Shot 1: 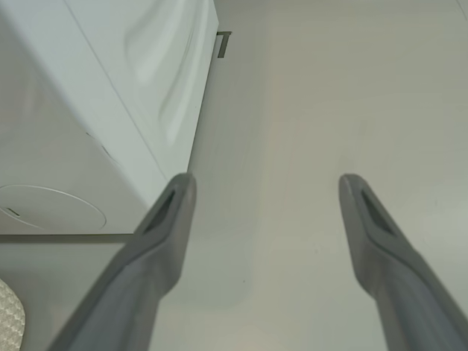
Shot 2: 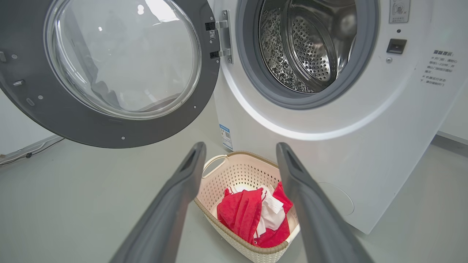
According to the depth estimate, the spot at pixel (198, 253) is 44.9 cm from the camera.
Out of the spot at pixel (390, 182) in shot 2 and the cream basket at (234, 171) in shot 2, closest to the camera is the spot at pixel (390, 182) in shot 2.
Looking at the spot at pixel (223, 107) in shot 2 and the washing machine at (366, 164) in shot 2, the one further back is the spot at pixel (223, 107) in shot 2.
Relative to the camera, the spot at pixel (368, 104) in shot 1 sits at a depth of 50.8 cm.
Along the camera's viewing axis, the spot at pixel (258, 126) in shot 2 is 54.0 cm out.
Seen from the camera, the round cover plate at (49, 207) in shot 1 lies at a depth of 36.7 cm.
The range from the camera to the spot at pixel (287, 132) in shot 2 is 47.8 cm.
